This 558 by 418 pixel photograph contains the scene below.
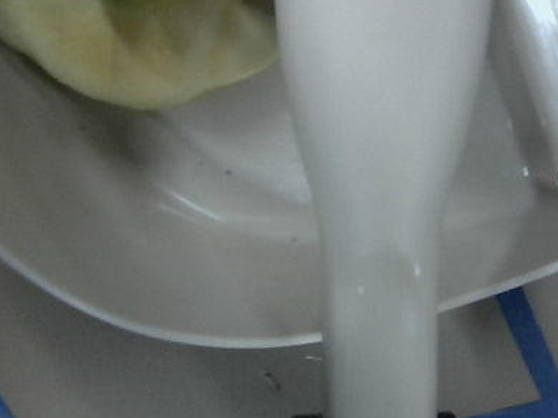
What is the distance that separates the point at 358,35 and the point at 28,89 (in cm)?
12.2

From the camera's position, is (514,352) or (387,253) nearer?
(387,253)

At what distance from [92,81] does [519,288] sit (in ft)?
0.488

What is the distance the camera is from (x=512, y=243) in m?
0.206

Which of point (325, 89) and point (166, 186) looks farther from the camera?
point (166, 186)

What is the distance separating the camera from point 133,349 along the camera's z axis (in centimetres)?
27.7

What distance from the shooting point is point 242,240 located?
21.0 centimetres

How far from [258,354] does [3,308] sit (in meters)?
0.111

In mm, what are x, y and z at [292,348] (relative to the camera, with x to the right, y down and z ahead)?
(5, 53, 255)

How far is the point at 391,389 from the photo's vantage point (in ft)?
0.411

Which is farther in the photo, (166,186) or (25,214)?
(166,186)

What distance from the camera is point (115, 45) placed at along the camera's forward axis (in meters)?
0.168

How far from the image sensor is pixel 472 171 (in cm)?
20.5

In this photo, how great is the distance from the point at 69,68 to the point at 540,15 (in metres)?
0.128

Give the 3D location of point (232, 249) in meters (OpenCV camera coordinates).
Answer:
(-0.014, 0.013, 0.210)

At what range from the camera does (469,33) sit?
0.374 ft

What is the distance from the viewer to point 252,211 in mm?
209

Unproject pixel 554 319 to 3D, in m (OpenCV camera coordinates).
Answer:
(0.094, 0.038, 0.220)

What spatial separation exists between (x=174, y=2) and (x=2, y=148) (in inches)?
2.58

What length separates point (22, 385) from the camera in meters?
0.304

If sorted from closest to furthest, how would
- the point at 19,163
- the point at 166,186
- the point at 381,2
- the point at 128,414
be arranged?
the point at 381,2, the point at 19,163, the point at 166,186, the point at 128,414

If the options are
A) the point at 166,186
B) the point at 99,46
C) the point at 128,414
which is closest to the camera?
the point at 99,46

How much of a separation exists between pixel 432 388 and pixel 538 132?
0.102 metres
